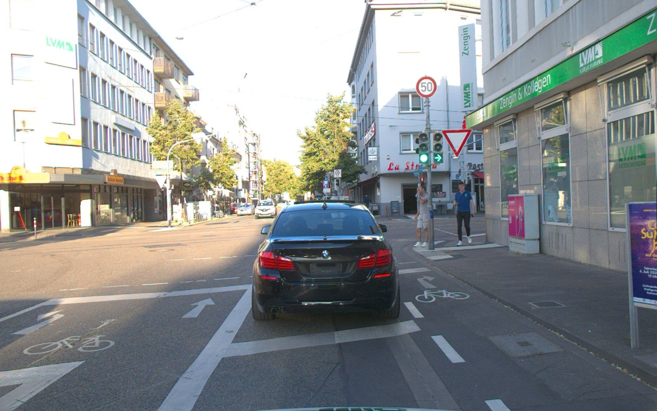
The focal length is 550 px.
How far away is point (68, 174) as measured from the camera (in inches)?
1314

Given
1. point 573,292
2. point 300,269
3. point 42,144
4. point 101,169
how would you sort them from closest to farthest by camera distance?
1. point 300,269
2. point 573,292
3. point 42,144
4. point 101,169

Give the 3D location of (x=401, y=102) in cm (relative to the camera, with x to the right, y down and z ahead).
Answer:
(549, -773, 4482)

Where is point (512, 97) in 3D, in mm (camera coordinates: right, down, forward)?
(4213, -2356, 13048)

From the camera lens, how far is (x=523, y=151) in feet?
45.0

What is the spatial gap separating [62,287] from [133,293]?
1617 millimetres

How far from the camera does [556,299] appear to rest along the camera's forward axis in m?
7.26

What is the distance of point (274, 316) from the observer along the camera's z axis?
21.7 feet

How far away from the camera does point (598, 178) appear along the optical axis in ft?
33.3

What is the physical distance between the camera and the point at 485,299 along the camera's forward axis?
800 cm

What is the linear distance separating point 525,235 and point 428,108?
32.9 meters

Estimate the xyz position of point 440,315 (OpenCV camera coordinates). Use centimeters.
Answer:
(138, 140, 715)

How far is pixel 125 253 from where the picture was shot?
16423 mm

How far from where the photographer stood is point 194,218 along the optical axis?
44085mm

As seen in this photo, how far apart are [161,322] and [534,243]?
8824mm

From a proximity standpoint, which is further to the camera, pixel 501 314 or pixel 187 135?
pixel 187 135

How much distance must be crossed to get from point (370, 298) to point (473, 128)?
33.3ft

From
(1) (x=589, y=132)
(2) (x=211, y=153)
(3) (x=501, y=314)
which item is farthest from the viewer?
(2) (x=211, y=153)

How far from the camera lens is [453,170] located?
147 feet

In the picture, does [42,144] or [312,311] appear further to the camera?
[42,144]

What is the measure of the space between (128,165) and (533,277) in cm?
3894

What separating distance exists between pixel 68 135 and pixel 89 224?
5.80 metres

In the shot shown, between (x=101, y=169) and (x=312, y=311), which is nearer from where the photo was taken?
(x=312, y=311)
